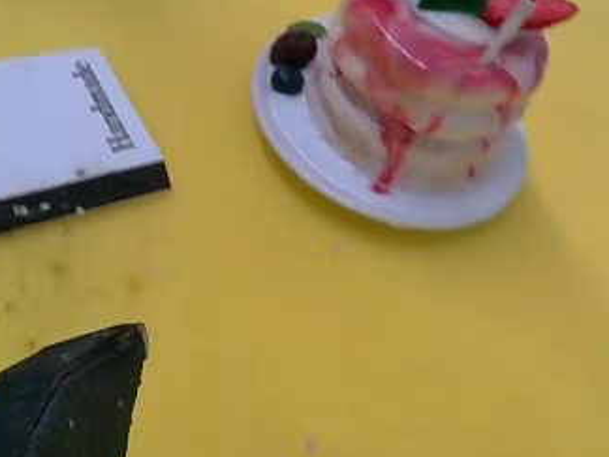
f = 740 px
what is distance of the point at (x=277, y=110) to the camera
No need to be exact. 12 inches
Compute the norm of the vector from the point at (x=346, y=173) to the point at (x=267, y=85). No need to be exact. 2 inches
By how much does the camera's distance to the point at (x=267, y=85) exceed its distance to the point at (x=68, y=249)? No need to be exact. 2 inches
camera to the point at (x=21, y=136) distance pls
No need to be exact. 10 inches
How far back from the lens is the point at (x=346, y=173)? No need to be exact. 11 inches
